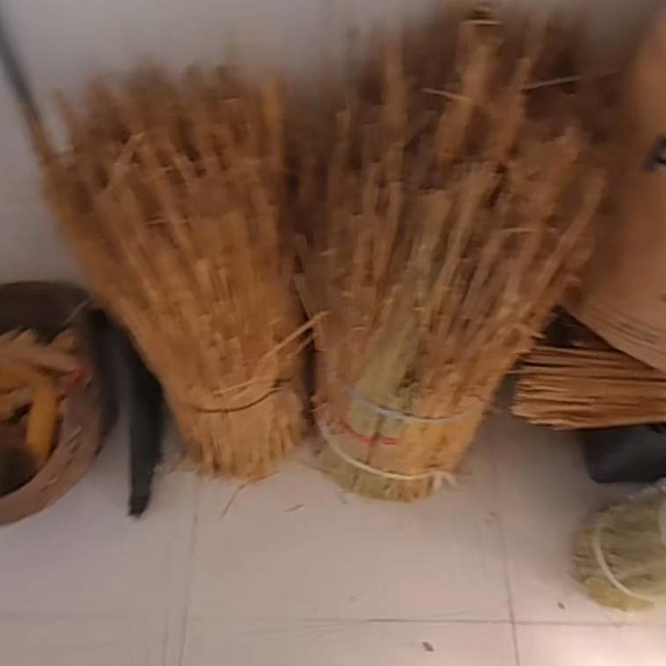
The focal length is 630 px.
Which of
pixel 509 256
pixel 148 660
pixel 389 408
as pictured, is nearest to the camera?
pixel 509 256

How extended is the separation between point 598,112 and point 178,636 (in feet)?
3.50

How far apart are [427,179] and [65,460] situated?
804 millimetres

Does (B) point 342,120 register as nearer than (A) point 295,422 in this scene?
Yes

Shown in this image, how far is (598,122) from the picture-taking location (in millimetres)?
668

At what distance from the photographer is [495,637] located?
113.3 cm

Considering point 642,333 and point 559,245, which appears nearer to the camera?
point 559,245

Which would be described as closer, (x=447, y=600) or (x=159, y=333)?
(x=159, y=333)

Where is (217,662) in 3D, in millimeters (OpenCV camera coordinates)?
(-202, 573, 1130)

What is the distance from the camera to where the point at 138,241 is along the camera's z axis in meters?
0.70

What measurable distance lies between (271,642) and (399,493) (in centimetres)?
34.4

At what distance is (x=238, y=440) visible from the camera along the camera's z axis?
1159mm

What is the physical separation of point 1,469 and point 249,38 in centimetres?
86.8

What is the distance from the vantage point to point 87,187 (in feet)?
2.25

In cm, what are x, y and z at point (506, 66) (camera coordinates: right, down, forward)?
(16.4, -25.2, 58.7)

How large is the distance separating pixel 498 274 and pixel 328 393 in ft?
1.54

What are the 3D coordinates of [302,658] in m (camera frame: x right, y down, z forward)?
(-0.053, 0.568, 1.137)

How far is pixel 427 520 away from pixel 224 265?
68.8cm

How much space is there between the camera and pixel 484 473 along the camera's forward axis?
1238 mm

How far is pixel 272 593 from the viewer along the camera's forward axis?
1.18 metres

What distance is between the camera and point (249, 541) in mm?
1206

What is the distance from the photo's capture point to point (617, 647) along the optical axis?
3.653ft

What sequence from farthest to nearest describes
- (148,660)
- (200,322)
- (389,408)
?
(148,660) > (389,408) > (200,322)
